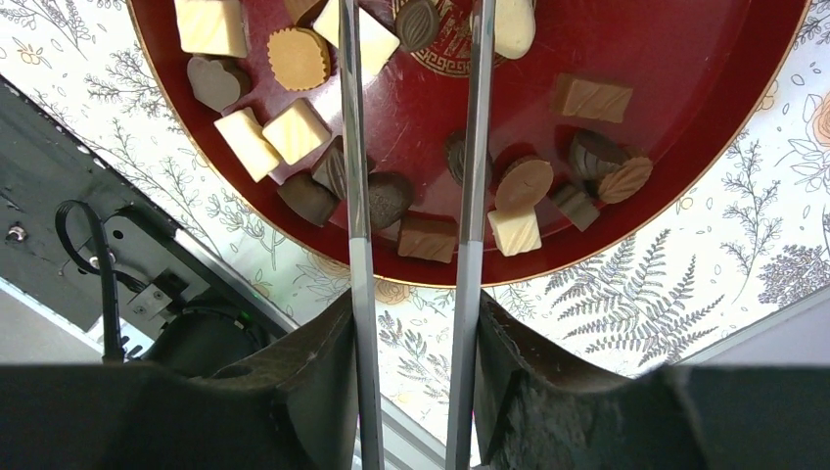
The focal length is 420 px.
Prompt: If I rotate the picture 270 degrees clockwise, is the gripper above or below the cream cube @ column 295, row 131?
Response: Above

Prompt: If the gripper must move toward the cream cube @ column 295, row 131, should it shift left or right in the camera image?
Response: Left

